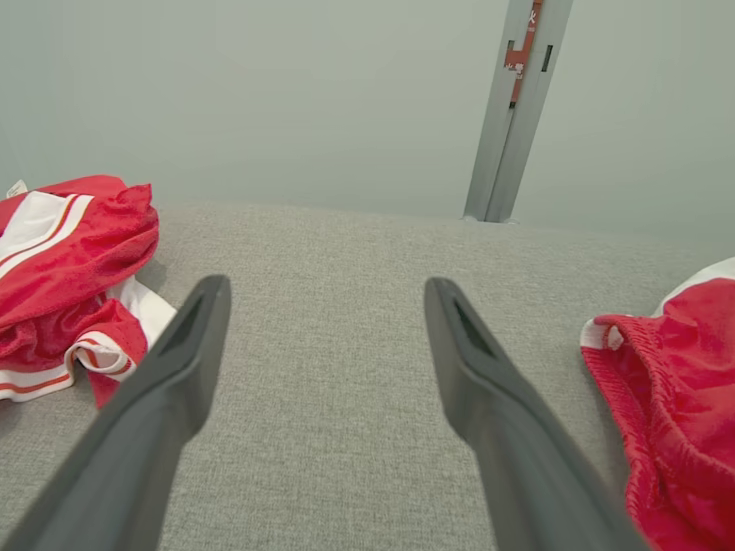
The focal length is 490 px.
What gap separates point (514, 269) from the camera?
395 mm

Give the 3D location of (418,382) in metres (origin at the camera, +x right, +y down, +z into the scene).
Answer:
(0.028, 0.059, 0.276)

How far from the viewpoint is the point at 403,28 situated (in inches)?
25.92

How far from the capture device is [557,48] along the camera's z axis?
680 millimetres

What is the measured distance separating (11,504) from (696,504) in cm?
28.3

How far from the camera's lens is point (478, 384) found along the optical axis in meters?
0.079

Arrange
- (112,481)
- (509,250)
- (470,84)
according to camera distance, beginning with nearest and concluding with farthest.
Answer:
(112,481) → (509,250) → (470,84)

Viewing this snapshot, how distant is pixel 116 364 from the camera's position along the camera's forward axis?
215 millimetres

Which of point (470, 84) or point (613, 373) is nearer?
point (613, 373)

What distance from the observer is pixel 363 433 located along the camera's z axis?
0.244 meters

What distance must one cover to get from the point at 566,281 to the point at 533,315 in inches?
2.47

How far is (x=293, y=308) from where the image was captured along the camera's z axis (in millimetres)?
319

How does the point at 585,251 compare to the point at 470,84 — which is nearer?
the point at 585,251

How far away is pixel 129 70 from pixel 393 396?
65.1 cm

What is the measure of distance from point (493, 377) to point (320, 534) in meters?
0.159

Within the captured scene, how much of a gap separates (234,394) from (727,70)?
790mm

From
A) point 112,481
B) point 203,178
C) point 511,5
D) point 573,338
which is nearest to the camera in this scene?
point 112,481

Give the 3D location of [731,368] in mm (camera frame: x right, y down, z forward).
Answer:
(186, 48, 267)

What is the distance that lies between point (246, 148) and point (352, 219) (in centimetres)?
36.2

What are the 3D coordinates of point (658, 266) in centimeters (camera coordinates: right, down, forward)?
(24.0, -0.8, 42.9)

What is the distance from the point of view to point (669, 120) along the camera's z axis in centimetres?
73.1

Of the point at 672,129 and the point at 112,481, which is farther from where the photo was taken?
the point at 672,129

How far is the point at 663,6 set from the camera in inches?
25.78
